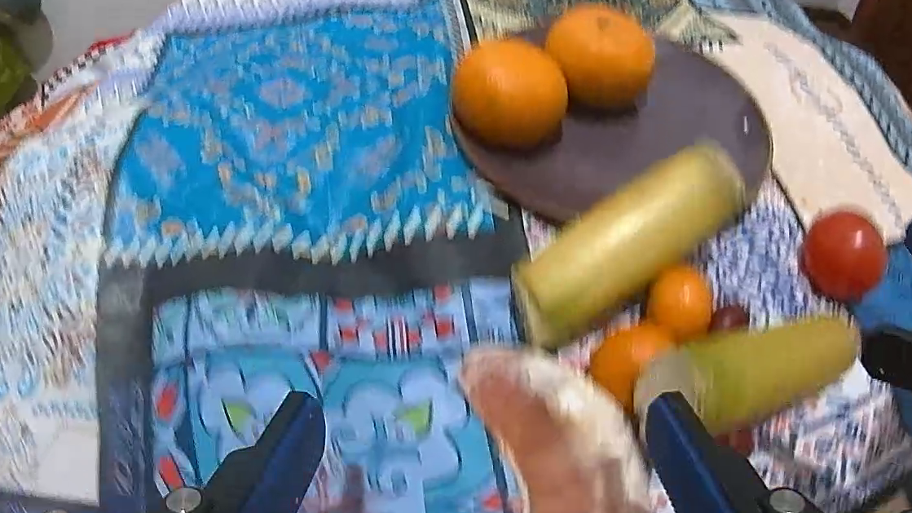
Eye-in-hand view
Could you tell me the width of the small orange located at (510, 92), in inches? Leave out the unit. 2.4
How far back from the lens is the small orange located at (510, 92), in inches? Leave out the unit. 9.3
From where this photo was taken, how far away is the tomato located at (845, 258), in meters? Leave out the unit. 0.203
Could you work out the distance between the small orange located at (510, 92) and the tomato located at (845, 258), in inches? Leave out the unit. 7.4
